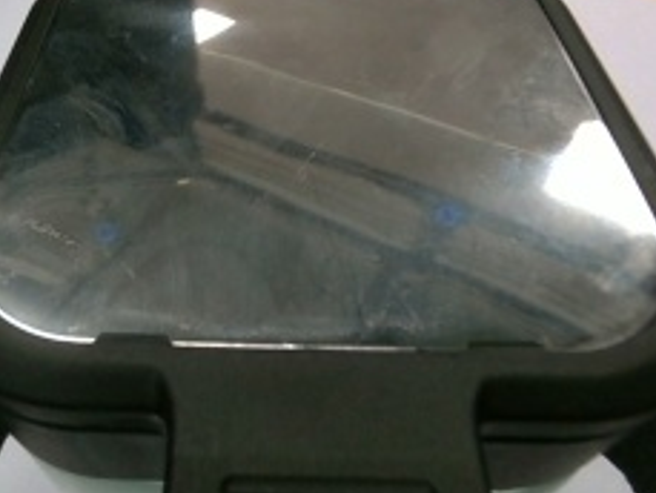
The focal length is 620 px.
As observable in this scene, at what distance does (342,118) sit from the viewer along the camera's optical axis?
84 millimetres

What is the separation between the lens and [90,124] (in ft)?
0.255

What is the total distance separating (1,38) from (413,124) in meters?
0.255

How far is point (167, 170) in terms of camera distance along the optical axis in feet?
0.248

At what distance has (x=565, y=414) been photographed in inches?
2.57

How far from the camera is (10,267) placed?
65mm

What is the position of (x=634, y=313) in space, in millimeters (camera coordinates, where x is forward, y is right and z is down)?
(70, 31, 7)

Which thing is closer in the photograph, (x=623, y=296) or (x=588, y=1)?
(x=623, y=296)

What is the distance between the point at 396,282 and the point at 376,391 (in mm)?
14

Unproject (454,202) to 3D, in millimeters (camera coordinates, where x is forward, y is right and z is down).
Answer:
(78, 15, -5)

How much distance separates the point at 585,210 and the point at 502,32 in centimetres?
3.2

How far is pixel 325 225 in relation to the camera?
0.074 meters

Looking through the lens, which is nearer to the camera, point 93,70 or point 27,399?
point 27,399

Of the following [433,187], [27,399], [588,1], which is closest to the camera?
[27,399]

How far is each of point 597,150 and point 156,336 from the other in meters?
0.059

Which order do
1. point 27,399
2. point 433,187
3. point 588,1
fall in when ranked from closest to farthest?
point 27,399, point 433,187, point 588,1

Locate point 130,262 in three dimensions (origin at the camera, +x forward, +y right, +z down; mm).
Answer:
(68, -22, 2)

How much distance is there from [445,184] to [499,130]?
12 mm

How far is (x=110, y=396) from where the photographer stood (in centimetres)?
5.9

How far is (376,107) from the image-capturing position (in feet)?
0.280

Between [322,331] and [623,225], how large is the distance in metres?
0.038

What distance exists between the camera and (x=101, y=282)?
65mm

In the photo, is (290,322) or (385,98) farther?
(385,98)
